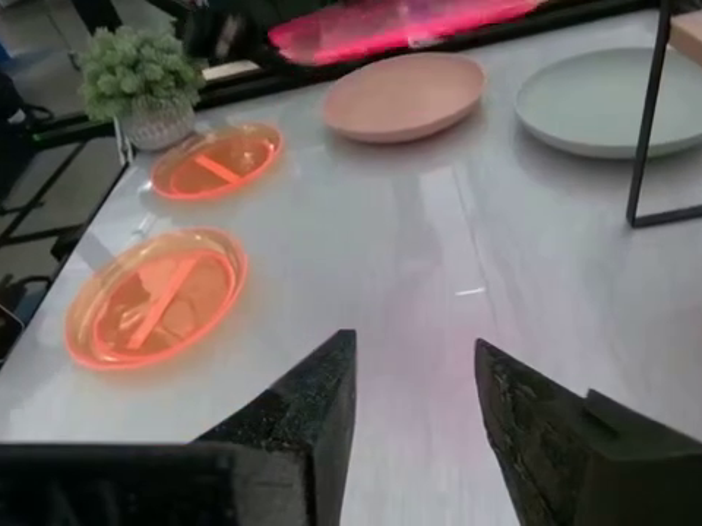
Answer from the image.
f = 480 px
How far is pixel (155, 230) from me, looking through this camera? Looks like 503 mm.
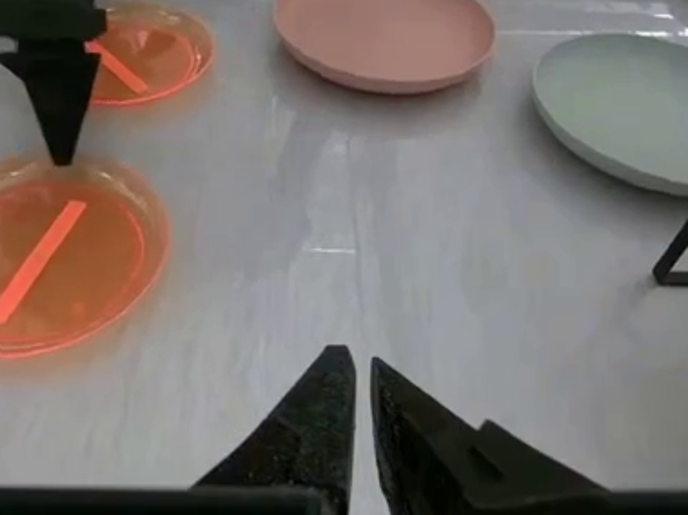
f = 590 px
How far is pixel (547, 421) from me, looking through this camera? Looks like 312 mm.
